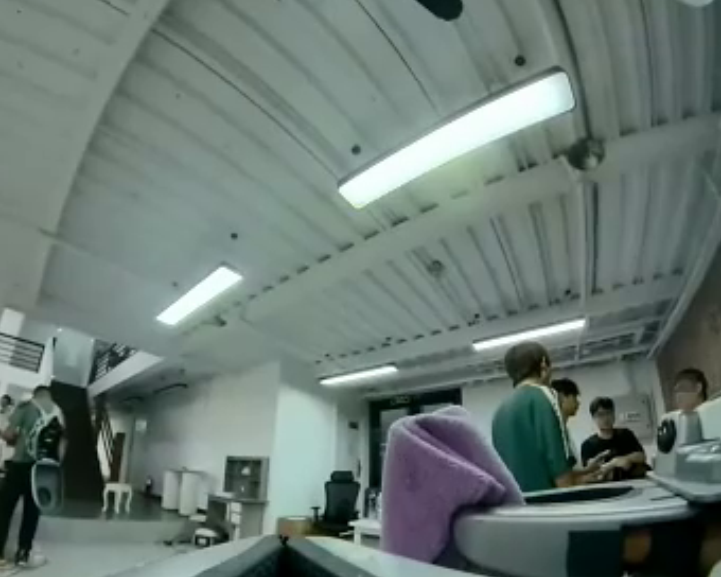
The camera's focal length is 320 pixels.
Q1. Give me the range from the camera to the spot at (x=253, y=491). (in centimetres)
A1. Around 390.7 centimetres.

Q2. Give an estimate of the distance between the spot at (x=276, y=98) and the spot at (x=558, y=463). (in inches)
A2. ~95.8 inches

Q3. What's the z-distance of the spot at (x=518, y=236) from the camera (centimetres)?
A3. It's about 313.5 centimetres away.

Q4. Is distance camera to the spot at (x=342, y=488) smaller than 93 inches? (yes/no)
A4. No.

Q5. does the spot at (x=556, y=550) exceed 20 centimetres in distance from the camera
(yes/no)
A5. No.

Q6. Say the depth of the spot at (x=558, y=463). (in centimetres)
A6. I'd say 120.1 centimetres.

